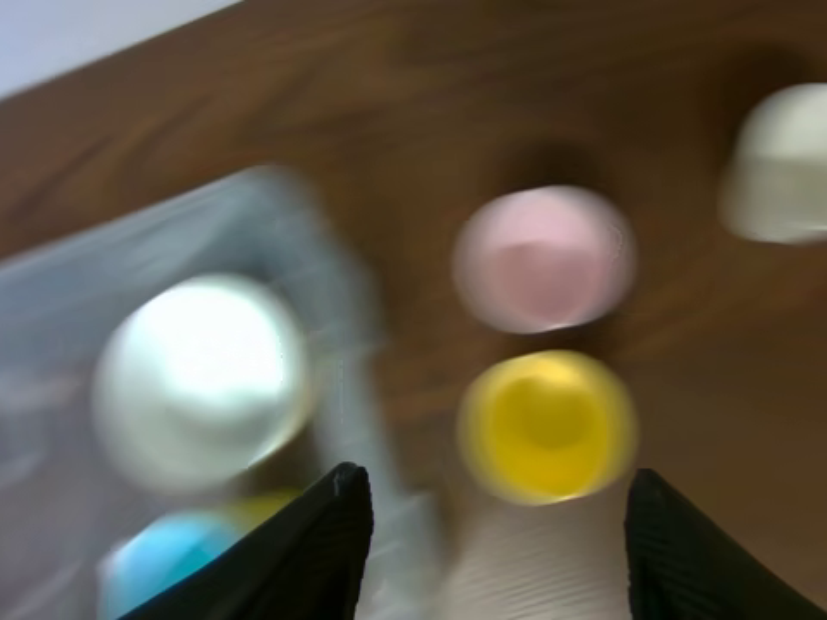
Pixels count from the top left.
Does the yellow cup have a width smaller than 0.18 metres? Yep.
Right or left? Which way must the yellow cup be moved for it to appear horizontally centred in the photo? Left.
